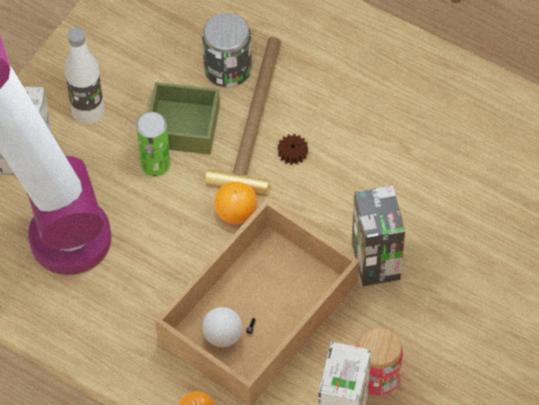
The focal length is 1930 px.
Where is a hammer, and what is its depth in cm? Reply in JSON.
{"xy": [251, 127], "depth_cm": 347.7}
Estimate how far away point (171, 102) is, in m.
3.534
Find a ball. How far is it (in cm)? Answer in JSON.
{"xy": [221, 326], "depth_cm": 322.0}
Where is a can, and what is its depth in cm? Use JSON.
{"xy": [153, 143], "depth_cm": 336.0}
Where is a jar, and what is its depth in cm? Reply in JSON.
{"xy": [383, 360], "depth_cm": 313.4}
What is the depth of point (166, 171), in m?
3.453
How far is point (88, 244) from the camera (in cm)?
334.1
